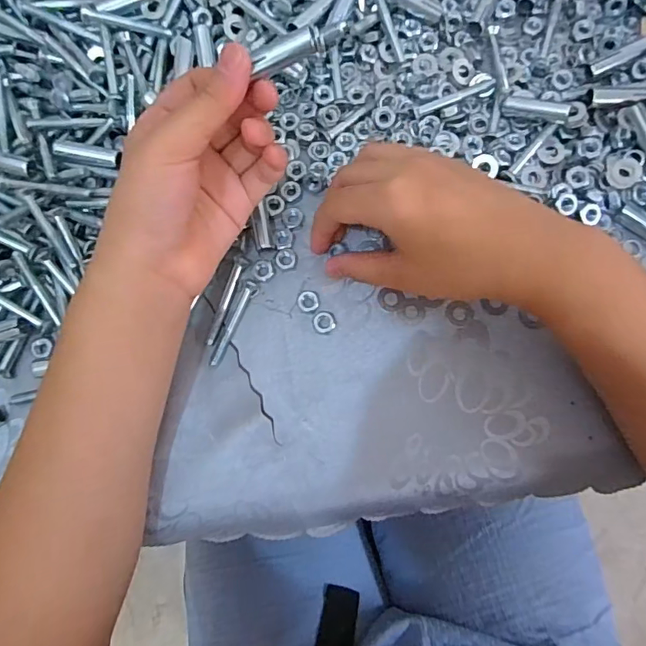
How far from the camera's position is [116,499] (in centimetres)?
25.2

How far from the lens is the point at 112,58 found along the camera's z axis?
318 mm

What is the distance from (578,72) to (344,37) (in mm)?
152

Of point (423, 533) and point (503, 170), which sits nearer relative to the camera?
point (503, 170)

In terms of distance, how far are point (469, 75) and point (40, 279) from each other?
0.301m

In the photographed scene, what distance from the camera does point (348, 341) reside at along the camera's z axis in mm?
301

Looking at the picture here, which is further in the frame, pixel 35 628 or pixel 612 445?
pixel 612 445

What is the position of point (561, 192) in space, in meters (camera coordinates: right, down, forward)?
(0.143, -0.078, 0.298)

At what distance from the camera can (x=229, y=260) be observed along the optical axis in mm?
311

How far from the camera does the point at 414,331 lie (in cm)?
30.2

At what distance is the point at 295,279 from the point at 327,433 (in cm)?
9.6

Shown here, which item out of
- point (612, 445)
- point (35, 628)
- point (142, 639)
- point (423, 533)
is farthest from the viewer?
point (142, 639)

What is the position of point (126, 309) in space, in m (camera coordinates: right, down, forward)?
(-0.091, -0.006, 0.230)

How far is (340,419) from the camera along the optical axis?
0.963 feet

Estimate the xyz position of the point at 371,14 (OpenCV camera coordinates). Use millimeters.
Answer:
(31, -198, 319)

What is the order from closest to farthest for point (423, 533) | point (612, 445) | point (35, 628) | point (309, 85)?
point (35, 628) < point (612, 445) < point (309, 85) < point (423, 533)

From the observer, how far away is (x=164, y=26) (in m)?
0.316

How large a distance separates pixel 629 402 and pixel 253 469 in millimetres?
202

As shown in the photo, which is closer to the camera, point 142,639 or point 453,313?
point 453,313

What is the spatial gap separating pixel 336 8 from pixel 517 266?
210 mm

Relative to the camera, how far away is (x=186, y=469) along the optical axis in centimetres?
29.2

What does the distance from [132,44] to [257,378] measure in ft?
0.762

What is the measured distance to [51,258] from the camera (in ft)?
0.996
